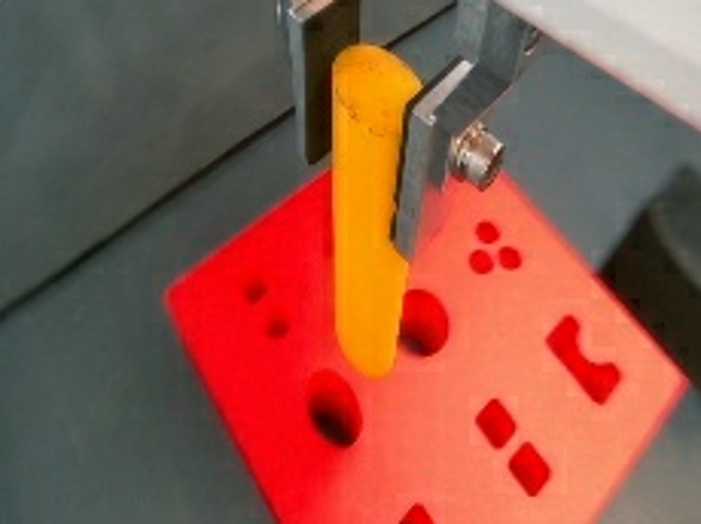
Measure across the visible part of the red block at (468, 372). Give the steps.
Physical span ≈ 23.0 cm
Edges: (274, 515), (593, 281)
Span in the image = √((593 - 274)² + (515 - 281)²) = 396 px
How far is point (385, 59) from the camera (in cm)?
13.8
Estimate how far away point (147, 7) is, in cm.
35.1
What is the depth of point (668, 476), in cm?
31.2
